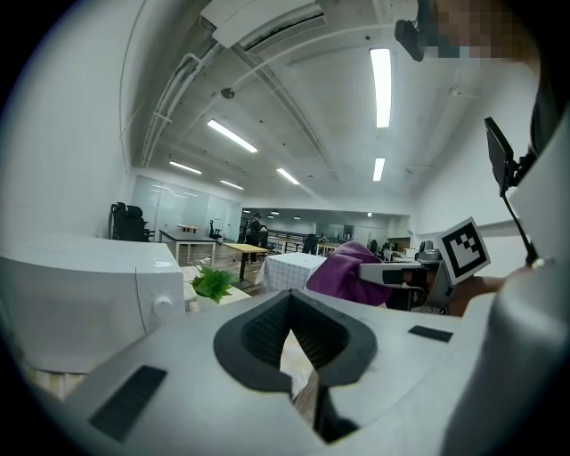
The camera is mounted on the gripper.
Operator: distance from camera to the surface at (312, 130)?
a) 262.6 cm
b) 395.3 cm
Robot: a) 262.6 cm
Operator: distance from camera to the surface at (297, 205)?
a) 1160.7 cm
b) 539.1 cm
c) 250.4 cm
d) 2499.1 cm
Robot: b) 539.1 cm
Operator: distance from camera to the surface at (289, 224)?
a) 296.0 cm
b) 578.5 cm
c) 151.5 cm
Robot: b) 578.5 cm
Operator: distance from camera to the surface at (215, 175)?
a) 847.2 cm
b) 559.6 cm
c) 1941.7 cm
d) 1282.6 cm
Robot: b) 559.6 cm
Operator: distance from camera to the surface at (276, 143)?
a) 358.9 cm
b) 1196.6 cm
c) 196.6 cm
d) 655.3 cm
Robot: a) 358.9 cm
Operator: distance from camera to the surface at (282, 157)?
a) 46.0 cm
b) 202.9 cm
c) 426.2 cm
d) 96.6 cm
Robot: c) 426.2 cm
